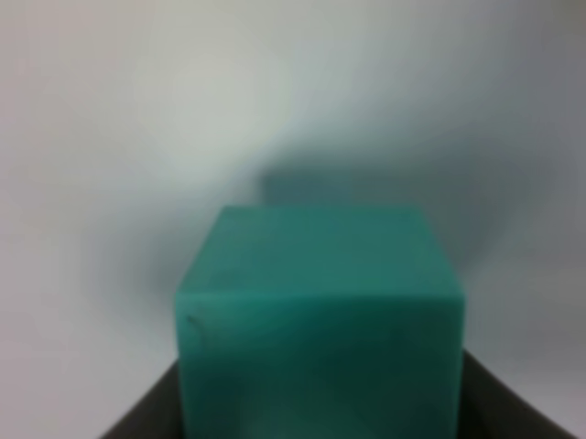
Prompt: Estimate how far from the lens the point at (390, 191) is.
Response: 129 mm.

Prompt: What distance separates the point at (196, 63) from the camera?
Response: 121 mm.

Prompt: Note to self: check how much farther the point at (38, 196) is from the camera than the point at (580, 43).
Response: 23 mm.

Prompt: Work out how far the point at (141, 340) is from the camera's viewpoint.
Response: 146 mm.

